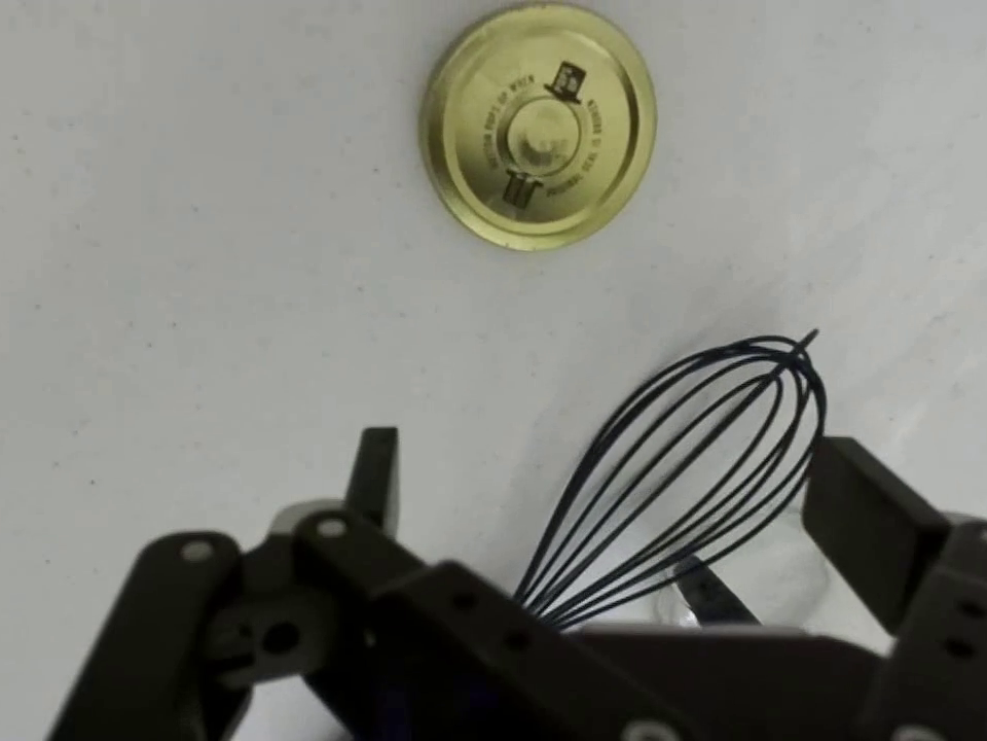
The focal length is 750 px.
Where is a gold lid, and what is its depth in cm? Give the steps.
Location: (540, 109)
Edge pixels: (429, 170), (650, 81)
Apparent size = √((650 − 429)² + (170 − 81)²) = 238 px
Actual size ≈ 6.5 cm
Distance from the camera = focal length × actual size ÷ apparent size = 750 × 6.5 ÷ 238 = 20.5 cm
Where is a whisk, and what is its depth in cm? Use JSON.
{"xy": [696, 408], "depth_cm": 26.7}
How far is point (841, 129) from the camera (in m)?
0.235
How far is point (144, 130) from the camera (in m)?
0.198
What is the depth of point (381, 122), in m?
0.208
